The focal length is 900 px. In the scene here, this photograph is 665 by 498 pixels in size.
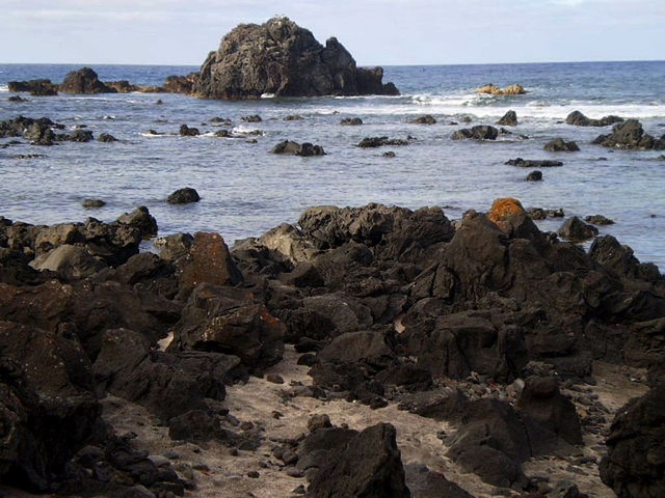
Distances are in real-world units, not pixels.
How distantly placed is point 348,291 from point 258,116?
43.6 metres

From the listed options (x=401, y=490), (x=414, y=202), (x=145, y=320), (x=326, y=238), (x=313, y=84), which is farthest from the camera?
(x=313, y=84)

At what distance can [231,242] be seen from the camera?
19781mm

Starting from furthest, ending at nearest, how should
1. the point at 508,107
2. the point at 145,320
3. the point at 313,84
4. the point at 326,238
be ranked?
the point at 313,84 > the point at 508,107 > the point at 326,238 > the point at 145,320

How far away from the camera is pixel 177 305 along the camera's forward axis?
35.6ft

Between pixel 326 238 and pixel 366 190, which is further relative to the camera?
pixel 366 190

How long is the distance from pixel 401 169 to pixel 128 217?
14129mm

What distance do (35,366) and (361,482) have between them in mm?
2495

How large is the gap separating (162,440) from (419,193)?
19884mm

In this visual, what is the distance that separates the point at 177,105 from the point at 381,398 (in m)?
63.0

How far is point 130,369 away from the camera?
8328 millimetres

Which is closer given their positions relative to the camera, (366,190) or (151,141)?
(366,190)

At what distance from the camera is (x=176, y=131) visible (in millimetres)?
48094

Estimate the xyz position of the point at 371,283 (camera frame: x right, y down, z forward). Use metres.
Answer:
(0.55, 0.49, 12.70)

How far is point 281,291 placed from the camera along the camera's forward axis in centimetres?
1254

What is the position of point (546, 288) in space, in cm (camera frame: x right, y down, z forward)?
(294, 55, 1234)

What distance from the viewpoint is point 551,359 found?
1091cm

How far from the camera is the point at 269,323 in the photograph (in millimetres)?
10117

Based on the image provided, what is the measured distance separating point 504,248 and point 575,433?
4.36m

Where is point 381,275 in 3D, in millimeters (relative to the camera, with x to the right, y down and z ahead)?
(763, 410, 13844)

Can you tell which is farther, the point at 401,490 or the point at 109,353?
the point at 109,353

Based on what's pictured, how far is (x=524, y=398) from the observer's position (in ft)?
29.6

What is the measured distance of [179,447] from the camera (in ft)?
24.3
